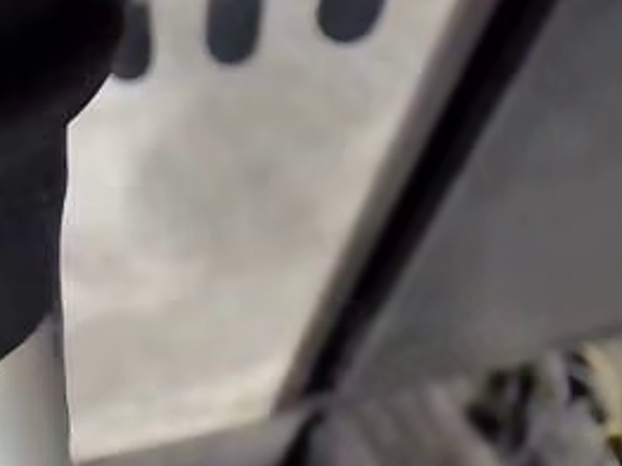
Can you estimate how far the spot at pixel (22, 311) is from the spot at pixel (46, 143)? Reply in plain English. -> The 3D distance between the spot at pixel (46, 143) and the spot at pixel (22, 311) comes to 2.4 centimetres.
Can you estimate how far the spot at pixel (53, 242) is from the spot at pixel (22, 117)? Reply in plain English. -> The 3D distance between the spot at pixel (22, 117) and the spot at pixel (53, 242) comes to 2.4 centimetres.
The spot at pixel (53, 242) nearer to the lens than the spot at pixel (22, 117)? (Y/N) -> N
Camera-to-spot at pixel (22, 311) range? Reply in plain English. -> The distance between the lens and the spot at pixel (22, 311) is 8.0 centimetres.
Tell me the distance between the camera and the spot at pixel (46, 143). Reply in plain English. -> The spot at pixel (46, 143) appears at a camera distance of 6.6 centimetres.
